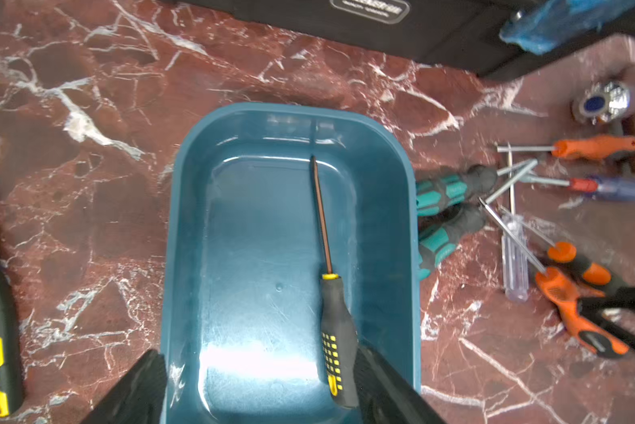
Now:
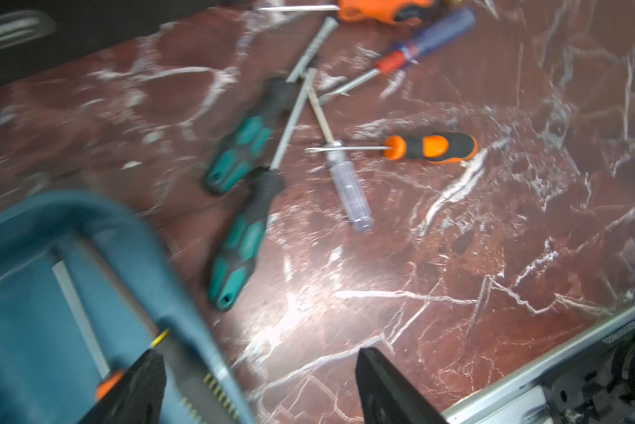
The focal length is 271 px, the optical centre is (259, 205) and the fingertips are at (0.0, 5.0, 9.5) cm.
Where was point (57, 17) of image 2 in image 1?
[406, 17]
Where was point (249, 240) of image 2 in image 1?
[442, 254]
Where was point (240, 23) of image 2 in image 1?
[481, 94]
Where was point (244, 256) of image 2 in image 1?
[435, 263]
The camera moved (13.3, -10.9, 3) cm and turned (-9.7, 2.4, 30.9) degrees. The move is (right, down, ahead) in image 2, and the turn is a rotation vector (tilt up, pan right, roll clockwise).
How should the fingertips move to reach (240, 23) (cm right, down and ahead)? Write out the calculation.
Match in image 1: (481, 94)
Lens distortion: small
Corrected for the turn = (481, 94) rotated by (9.7, -2.4, -30.9) degrees = (381, -68)
Shift in x = 381 - 240 = 141 px
Pixels from centre = 381 - 259 = 122 px
Depth = (focal length × move right - pixels from centre × move ahead) / shift = (271 × 13.3 - 122 × 3) / 141 = (3604.3 - 366) / 141 = 3238.3 / 141 = 23.0 cm
Right of the camera ≈ -1.6 cm
Down from the camera ≈ -14.5 cm
From the fingertips = (right, down, depth) - fingertips = (-1.6, -14.5, 23.0) - (0.0, 5.0, 9.5) = (-1.6, -19.5, 13.5) cm
Between the fingers? no
